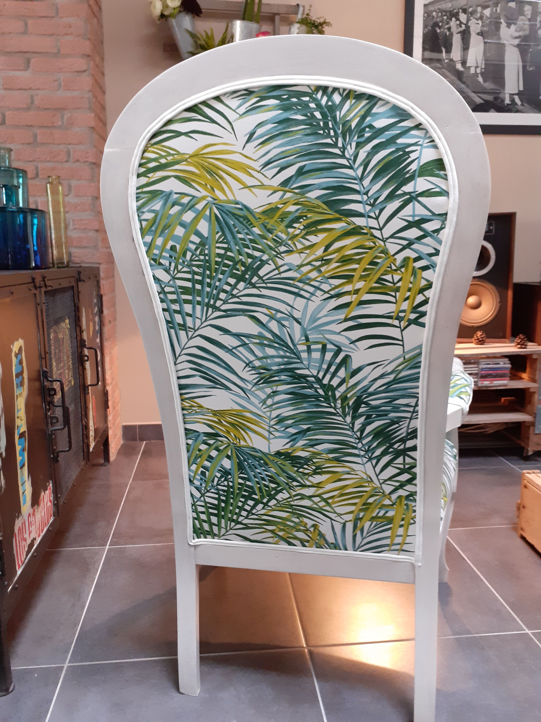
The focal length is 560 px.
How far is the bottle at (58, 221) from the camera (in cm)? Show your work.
Edges: (54, 175), (61, 267)
True size ≈ 31.7 cm
Size in the image = √((61 - 54)² + (267 - 175)²) = 92 px
Distance = focal length × true size / size in the image = 560 × 31.7 / 92 = 193.0 cm
